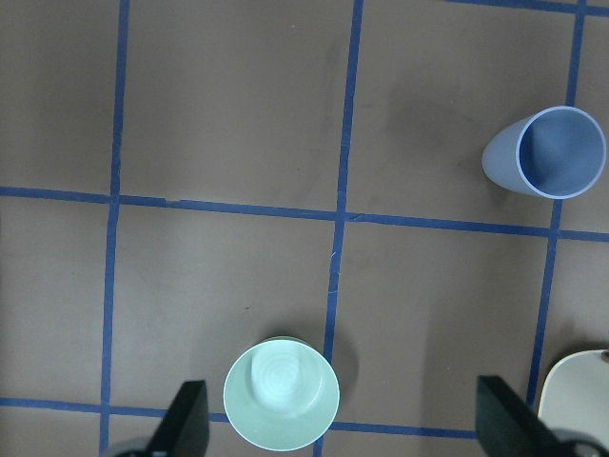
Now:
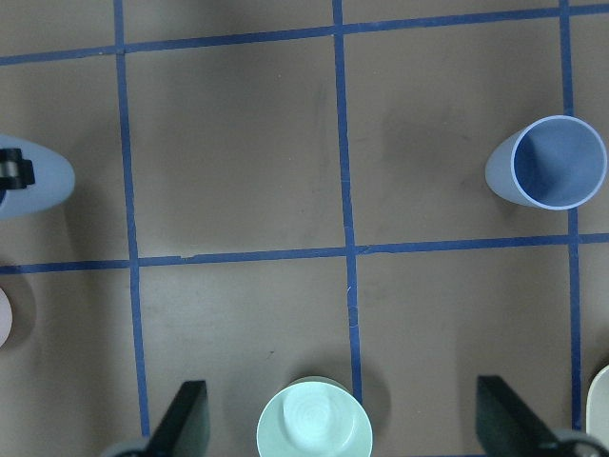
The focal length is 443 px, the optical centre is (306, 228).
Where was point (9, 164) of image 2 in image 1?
moved
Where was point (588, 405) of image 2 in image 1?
[544, 391]
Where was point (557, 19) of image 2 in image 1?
[573, 16]
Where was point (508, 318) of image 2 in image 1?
[482, 301]
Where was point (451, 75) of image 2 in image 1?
[464, 54]
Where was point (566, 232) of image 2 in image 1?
[548, 226]
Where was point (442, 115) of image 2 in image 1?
[449, 93]
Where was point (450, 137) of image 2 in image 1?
[454, 117]
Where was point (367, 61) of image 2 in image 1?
[384, 26]
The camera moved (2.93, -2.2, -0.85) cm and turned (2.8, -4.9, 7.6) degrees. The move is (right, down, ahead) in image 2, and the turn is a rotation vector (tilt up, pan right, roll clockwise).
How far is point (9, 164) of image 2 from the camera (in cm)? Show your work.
Match in image 1: it moved, so can't triangulate
Depth by eye ~ 33.8 cm
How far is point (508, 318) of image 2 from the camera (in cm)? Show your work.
Match in image 1: (482, 301)
Lens distortion: small
Without the rotation = (482, 301) rotated by (-2.8, 4.9, -7.6) degrees = (539, 299)
Shift in x = 539 - 508 = 31 px
Pixels from centre = 539 - 306 = 233 px
Depth = (focal length * move right - pixels from centre * move ahead) / shift = (443 * 2.93 - 233 * (-0.85)) / 31 = (1297.99 - (-198.05)) / 31 = 1496.04 / 31 = 48.3 cm
